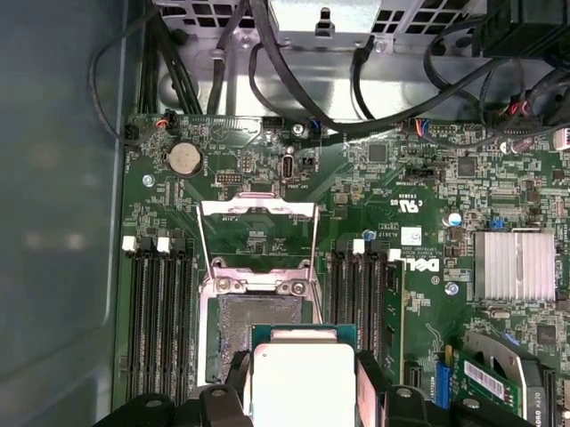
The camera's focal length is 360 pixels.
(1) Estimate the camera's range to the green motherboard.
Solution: 22.7 centimetres
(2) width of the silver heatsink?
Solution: 4.8 centimetres
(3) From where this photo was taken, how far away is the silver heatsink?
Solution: 21.5 centimetres
